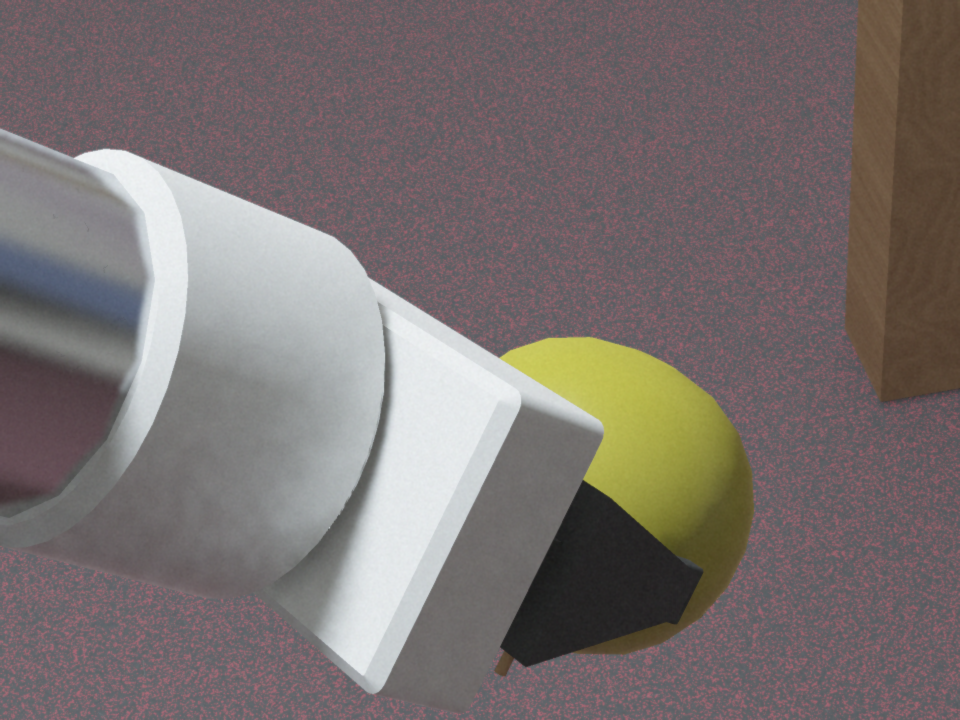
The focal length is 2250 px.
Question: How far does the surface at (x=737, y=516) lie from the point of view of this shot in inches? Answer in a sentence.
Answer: In camera coordinates, the surface at (x=737, y=516) has a depth of 17 in.

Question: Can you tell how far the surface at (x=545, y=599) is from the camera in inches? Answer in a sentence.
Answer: The z-distance from the camera to the surface at (x=545, y=599) is 15 in.

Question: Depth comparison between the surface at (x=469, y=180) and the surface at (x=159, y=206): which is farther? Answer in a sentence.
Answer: From the camera's viewpoint, the farther of the surface at (x=469, y=180) and the surface at (x=159, y=206) is the surface at (x=469, y=180).

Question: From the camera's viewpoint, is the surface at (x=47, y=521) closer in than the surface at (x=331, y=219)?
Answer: Yes.

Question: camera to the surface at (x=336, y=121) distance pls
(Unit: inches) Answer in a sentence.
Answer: The surface at (x=336, y=121) lies at roughly 84 in from the camera.

